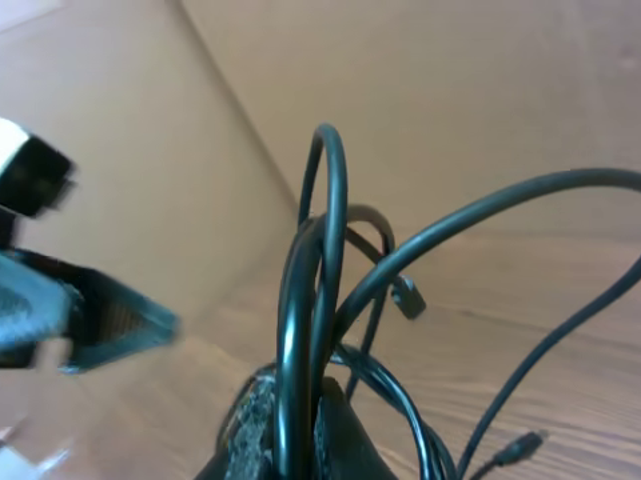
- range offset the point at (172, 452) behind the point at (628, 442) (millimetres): 290
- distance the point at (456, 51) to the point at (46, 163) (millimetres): 482
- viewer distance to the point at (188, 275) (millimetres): 972
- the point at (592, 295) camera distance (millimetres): 502
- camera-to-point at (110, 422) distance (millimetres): 827
